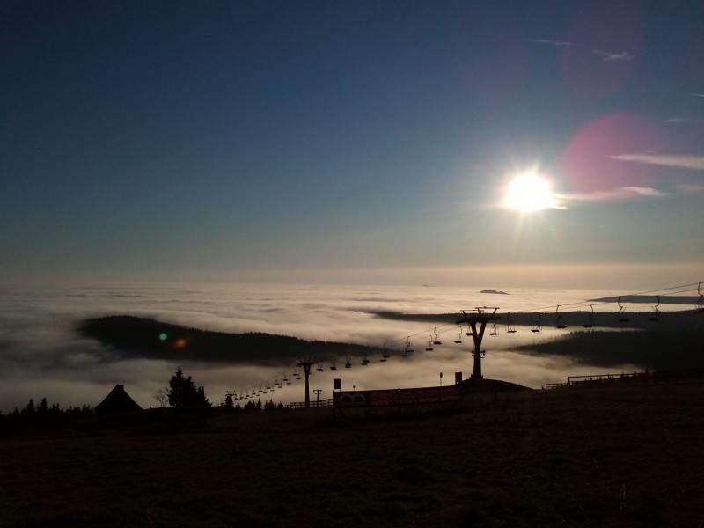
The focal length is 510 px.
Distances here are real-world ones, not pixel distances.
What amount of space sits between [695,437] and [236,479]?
65.5 ft

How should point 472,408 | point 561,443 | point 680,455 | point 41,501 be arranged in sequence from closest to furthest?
point 41,501 < point 680,455 < point 561,443 < point 472,408

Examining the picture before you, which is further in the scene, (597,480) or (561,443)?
(561,443)

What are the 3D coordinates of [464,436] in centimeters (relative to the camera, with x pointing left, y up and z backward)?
(-600, -919, -2722)

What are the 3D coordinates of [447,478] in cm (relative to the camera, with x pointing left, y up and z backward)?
(-334, -750, -1783)

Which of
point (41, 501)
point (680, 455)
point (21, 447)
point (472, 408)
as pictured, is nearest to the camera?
point (41, 501)

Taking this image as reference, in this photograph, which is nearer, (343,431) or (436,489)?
(436,489)

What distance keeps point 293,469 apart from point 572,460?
10904 mm

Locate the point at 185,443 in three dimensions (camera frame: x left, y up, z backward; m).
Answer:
(9.60, -10.31, -29.33)

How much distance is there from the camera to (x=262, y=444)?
27172 millimetres

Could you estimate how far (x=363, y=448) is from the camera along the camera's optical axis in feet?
80.8

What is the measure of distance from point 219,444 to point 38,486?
1065 cm

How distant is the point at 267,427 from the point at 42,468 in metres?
17.3

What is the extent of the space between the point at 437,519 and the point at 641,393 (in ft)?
119

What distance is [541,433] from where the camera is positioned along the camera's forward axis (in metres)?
26.5

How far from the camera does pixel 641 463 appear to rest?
18.7 meters

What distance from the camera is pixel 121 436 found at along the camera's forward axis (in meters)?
36.7

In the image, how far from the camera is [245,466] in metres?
21.2

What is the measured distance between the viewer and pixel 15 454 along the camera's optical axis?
26219 millimetres

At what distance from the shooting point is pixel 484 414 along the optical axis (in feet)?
119

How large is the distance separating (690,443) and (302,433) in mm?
20946

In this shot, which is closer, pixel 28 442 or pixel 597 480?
pixel 597 480

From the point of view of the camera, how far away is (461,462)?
20.3m
